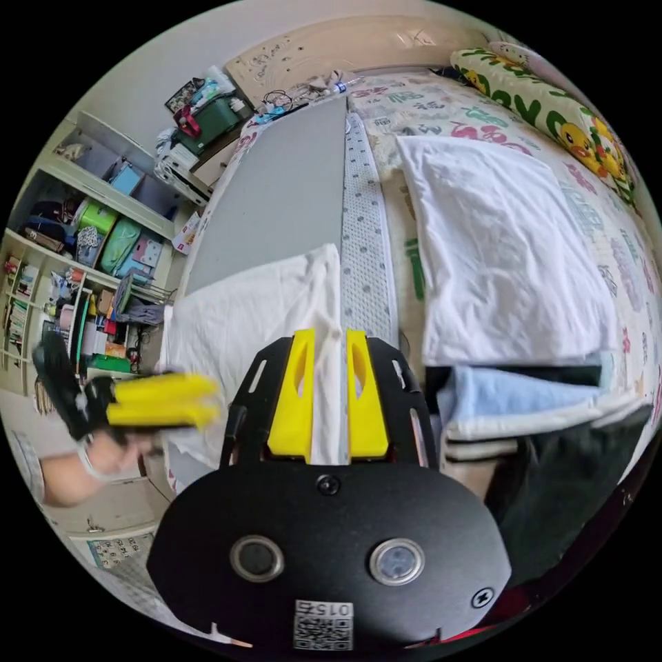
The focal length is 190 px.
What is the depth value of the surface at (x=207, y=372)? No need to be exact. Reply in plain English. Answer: The surface at (x=207, y=372) sits about 11 inches away.
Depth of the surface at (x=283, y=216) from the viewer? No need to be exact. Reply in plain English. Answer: The surface at (x=283, y=216) sits about 12 inches away.
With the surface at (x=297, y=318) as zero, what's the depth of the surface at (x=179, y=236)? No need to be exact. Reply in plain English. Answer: 37 inches more distance.
